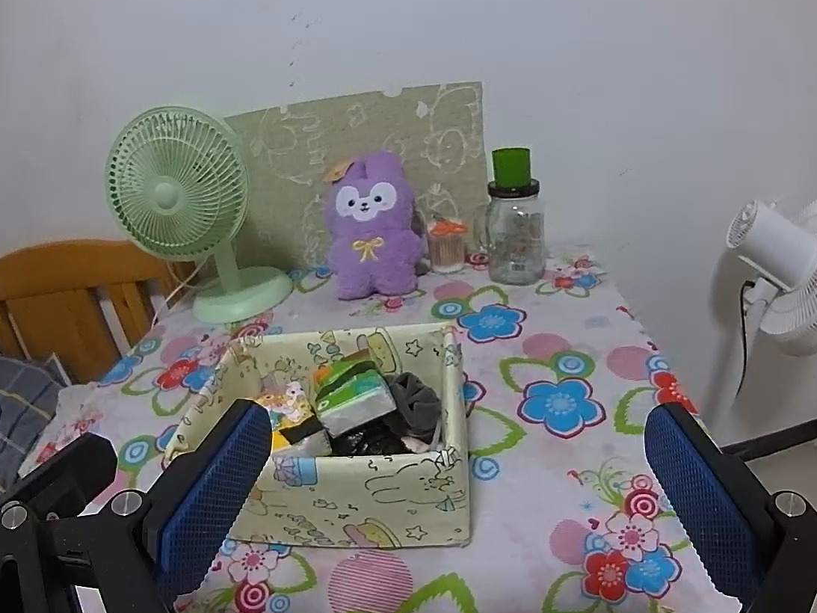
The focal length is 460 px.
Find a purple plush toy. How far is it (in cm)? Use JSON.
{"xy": [375, 253], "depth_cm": 63.2}
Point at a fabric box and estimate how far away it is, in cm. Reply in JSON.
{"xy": [404, 499], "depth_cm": 24.8}
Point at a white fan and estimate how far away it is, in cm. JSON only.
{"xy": [815, 263], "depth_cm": 57.3}
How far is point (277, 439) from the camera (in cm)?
28.3
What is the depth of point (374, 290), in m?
0.66
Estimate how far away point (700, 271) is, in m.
0.80
